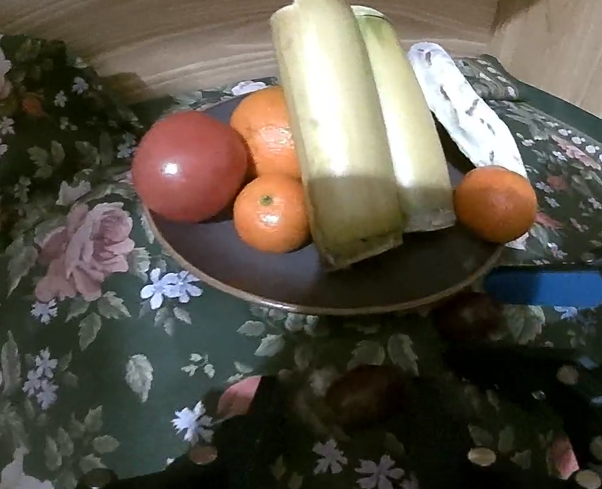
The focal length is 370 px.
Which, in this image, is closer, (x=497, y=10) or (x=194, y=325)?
(x=194, y=325)

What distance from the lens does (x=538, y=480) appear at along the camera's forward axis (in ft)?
0.174

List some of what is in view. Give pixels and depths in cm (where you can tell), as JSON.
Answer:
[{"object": "brown plate", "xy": [344, 285], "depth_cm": 13.9}, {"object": "wrapped pink wedge", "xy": [469, 113], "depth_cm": 14.7}, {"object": "red tomato", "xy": [190, 172], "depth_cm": 13.5}, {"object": "green floral cloth", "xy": [17, 297]}]

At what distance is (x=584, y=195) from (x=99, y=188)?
13.27 inches

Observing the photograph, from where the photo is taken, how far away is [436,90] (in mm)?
154

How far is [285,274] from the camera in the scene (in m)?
0.144

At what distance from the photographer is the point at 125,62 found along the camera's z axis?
0.774 ft

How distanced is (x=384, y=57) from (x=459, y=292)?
0.108 metres

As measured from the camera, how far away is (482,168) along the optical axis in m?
0.142

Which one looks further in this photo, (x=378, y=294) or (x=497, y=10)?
(x=497, y=10)

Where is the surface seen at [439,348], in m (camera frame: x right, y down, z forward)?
(0.055, 0.041, 0.133)

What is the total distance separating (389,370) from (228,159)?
0.101 meters

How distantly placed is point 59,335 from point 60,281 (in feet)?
0.098

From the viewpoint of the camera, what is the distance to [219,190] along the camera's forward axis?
143 mm

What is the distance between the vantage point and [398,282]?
0.139 meters

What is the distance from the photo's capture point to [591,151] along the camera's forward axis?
0.281m

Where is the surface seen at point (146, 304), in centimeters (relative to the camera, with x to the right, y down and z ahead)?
(-6.6, 2.4, 14.4)

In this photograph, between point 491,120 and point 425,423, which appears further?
point 491,120
